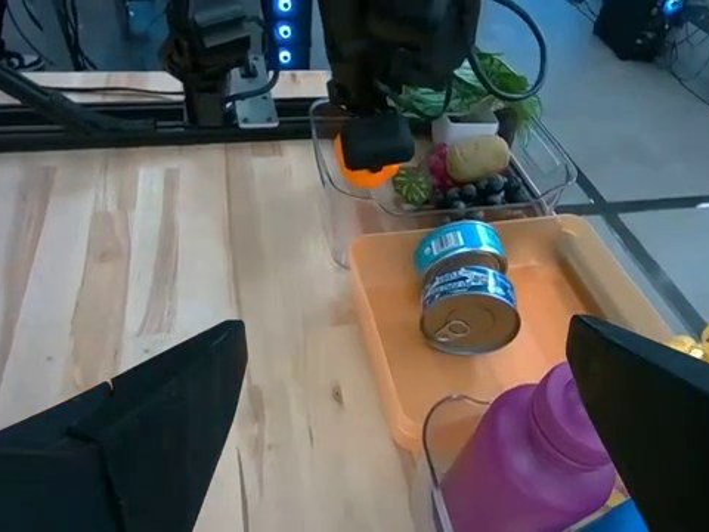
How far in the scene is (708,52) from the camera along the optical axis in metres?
2.786

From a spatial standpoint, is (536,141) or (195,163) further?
(195,163)

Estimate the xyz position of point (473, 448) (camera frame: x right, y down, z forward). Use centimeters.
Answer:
(6.8, 10.4, 27.3)

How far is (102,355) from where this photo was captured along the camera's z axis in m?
0.410

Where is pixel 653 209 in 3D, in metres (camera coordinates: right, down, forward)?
(1.301, -0.248, 2.030)

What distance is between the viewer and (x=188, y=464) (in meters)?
0.081

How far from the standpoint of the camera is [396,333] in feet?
1.484

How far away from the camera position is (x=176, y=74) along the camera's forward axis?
0.545 meters

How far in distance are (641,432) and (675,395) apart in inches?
0.49

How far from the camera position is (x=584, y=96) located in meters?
2.672

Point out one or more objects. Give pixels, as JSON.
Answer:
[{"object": "clear bin", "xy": [532, 155]}]

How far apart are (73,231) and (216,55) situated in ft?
0.774

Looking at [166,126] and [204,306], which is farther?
[166,126]

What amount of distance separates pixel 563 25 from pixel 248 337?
3799mm

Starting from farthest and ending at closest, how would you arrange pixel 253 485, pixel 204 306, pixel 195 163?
pixel 195 163
pixel 204 306
pixel 253 485

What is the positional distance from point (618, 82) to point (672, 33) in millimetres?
544

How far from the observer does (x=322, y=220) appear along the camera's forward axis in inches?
21.45

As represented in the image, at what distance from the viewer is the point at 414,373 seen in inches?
16.79
